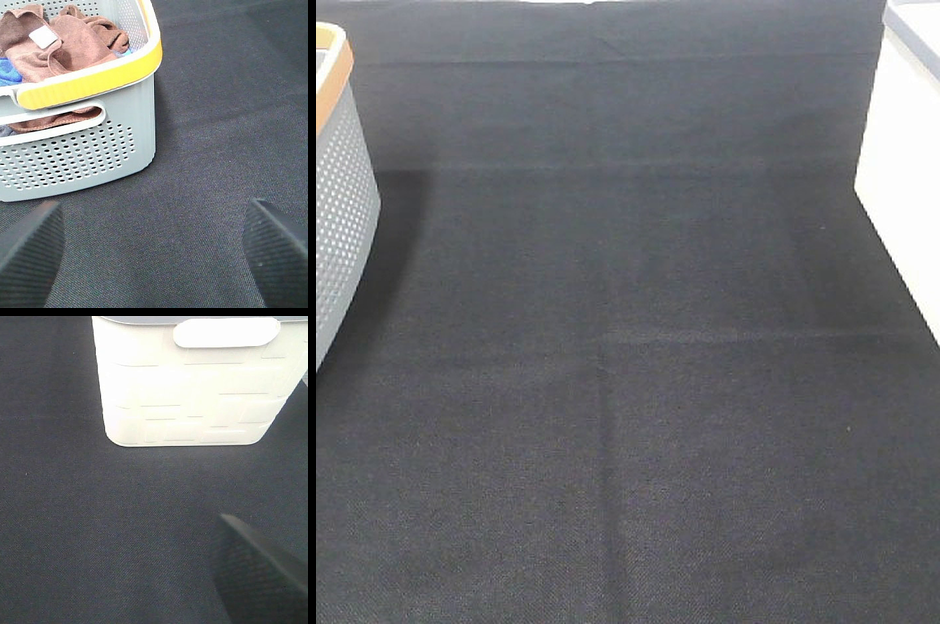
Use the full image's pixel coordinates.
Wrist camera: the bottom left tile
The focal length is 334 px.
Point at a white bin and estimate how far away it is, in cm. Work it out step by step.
Pixel: (191, 383)
Edge pixels: (98, 374), (303, 374)
Apparent span = 303 - 98 = 205 px
Actual span ≈ 21.2 cm
Distance = focal length * actual span / apparent span = 334 * 21.2 / 205 = 34.5 cm
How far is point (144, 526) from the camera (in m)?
0.389
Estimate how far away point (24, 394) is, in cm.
52.6
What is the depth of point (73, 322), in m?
0.647
